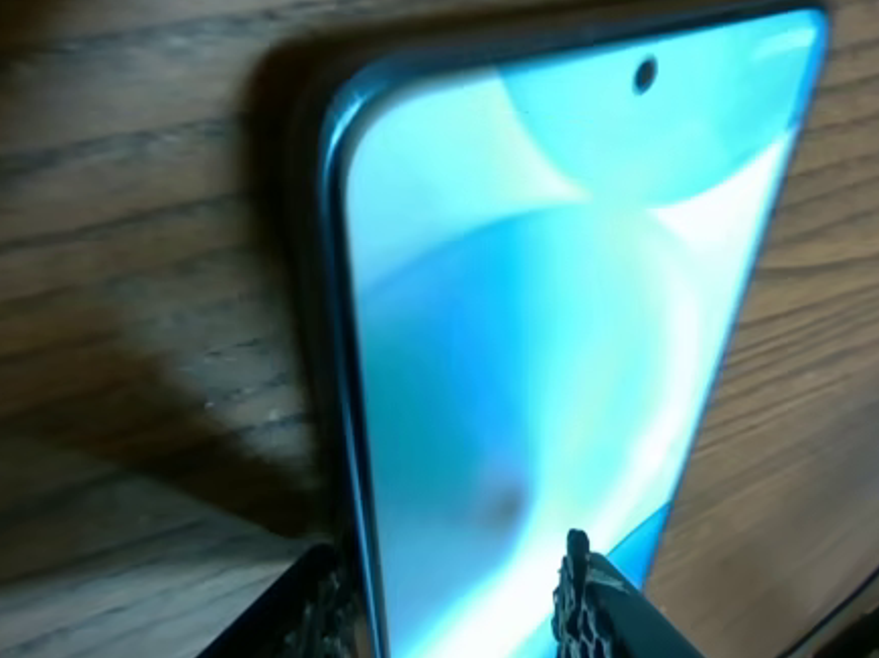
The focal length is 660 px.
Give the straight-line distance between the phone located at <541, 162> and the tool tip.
About 59 millimetres from the phone located at <541, 162>.

